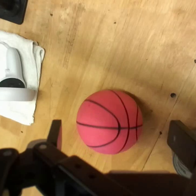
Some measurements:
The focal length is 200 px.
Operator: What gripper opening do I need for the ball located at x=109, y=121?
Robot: 11.6 cm
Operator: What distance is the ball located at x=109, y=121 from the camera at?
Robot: 31.4 cm
